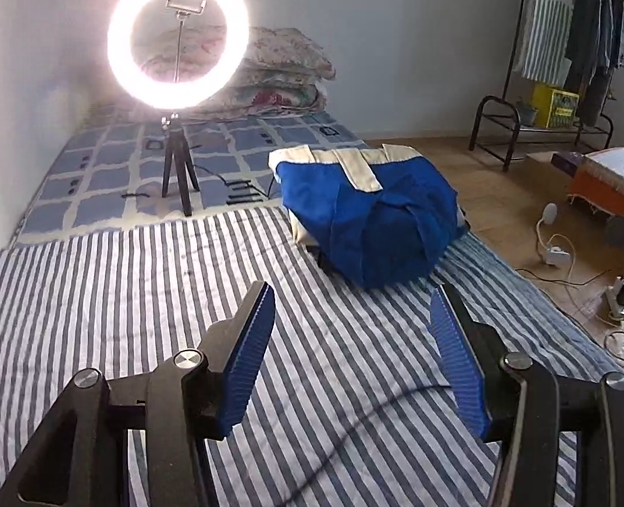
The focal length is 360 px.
Could you estimate how far the point at (352, 21) is from the camera in cm? Reply in plain English. Answer: 147 cm, roughly.
Please report how much more distance separates the camera from the point at (620, 139) than from the point at (366, 71). In cm, please. Reply in plain English. Answer: By about 47 cm.
What's the range from the camera to the point at (210, 367) in cm? Reply in plain English. Answer: It's 8 cm away.
does the point at (523, 393) sit closer to the lens than the point at (610, 110) does Answer: Yes
Could you estimate how far the point at (542, 103) is from the camera in cm? Reply in plain English. Answer: Somewhere near 183 cm.
What is the Euclidean distance between the point at (610, 110) and the point at (352, 21) in cm? Reply in plain English. Answer: Approximately 248 cm.
